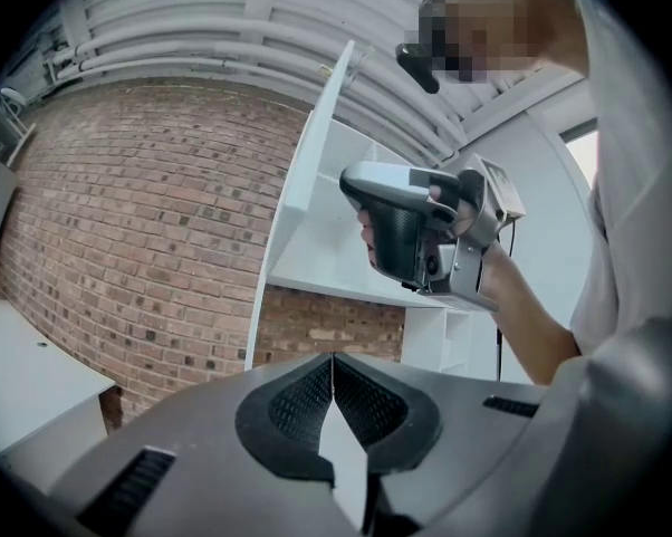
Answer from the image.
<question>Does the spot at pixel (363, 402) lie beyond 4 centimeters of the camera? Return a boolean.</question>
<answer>true</answer>
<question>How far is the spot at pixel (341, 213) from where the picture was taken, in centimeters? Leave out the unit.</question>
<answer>65.5</answer>
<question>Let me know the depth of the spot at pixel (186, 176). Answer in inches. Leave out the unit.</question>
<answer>21.5</answer>
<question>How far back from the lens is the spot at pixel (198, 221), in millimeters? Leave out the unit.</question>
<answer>555</answer>
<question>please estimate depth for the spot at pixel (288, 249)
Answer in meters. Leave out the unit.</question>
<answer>0.625</answer>
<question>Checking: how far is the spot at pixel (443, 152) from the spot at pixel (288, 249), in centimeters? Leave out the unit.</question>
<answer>148.4</answer>
